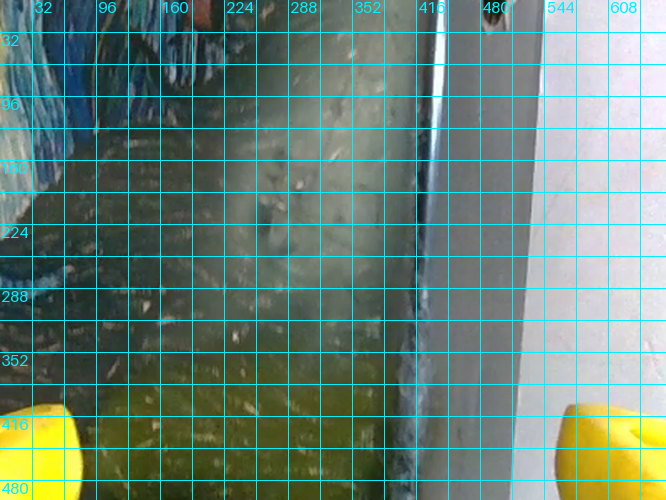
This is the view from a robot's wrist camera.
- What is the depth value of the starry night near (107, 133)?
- approx. 8.1 centimetres
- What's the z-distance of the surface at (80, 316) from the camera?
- approx. 8.6 centimetres
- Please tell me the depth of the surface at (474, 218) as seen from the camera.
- approx. 8.2 centimetres
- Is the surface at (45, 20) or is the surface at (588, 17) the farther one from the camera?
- the surface at (588, 17)
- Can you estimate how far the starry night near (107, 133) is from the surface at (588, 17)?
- approx. 10.3 centimetres
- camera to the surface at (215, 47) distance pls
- approx. 7.4 centimetres
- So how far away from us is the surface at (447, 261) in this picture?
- approx. 7.2 centimetres
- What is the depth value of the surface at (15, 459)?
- approx. 7.8 centimetres
